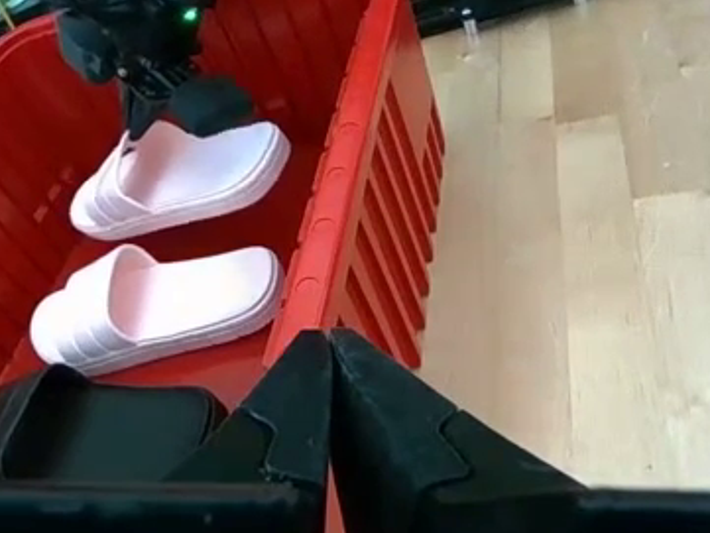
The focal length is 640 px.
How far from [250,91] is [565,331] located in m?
0.37

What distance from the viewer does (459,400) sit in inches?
17.25

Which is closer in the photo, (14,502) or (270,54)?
(14,502)

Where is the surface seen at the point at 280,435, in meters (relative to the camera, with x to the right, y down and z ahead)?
(-0.008, 0.018, 0.069)

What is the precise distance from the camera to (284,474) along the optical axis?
6.1cm

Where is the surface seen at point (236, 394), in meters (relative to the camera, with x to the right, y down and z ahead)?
(-0.092, 0.098, 0.482)

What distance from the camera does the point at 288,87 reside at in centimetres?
62.1

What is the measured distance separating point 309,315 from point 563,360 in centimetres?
24.1

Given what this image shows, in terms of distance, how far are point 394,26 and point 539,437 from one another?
0.847 feet

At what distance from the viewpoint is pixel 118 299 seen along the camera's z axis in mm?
520

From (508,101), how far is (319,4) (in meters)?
0.20

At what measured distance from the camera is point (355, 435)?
7.9 cm

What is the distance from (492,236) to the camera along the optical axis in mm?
525

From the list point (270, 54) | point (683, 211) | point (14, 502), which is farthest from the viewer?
point (270, 54)

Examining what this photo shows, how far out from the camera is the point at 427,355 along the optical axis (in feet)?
1.55

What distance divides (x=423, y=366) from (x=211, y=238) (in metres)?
0.26

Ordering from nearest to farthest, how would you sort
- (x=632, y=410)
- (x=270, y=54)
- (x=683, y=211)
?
(x=632, y=410), (x=683, y=211), (x=270, y=54)

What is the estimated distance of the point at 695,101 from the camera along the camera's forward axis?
54.4 cm

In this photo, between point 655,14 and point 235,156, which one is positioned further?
point 655,14

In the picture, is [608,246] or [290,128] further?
[290,128]

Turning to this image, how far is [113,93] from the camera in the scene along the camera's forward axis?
25.93 inches

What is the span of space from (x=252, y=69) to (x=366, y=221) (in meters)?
0.33

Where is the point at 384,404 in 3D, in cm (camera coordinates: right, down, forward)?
(0.3, 1.7, 7.9)
